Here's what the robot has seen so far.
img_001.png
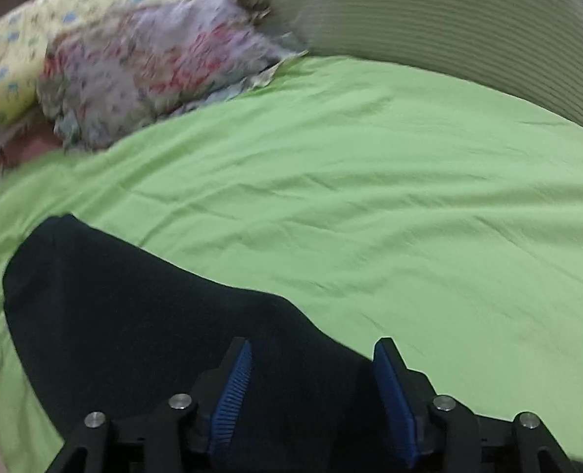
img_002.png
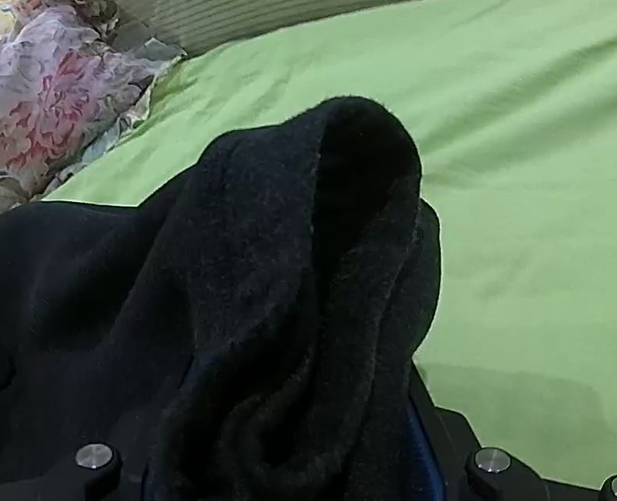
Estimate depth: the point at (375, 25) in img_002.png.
It's 0.407 m away.
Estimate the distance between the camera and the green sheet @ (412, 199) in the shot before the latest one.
Roughly 0.227 m.
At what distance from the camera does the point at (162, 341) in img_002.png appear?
That's 0.118 m.
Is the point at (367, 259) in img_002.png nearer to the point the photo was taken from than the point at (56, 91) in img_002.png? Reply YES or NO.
YES
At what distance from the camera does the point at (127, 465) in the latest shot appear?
The depth is 0.079 m.
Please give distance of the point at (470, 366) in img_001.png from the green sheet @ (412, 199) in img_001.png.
approx 0.136 m
